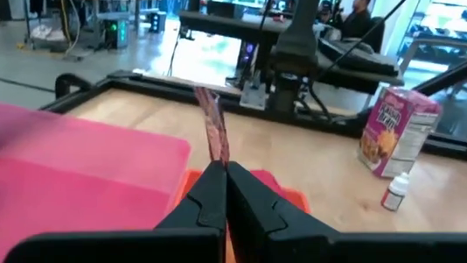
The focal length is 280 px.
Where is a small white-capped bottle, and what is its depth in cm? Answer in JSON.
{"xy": [397, 189], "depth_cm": 33.5}
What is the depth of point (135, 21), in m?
5.278
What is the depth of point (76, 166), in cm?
33.8
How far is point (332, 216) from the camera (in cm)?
32.2
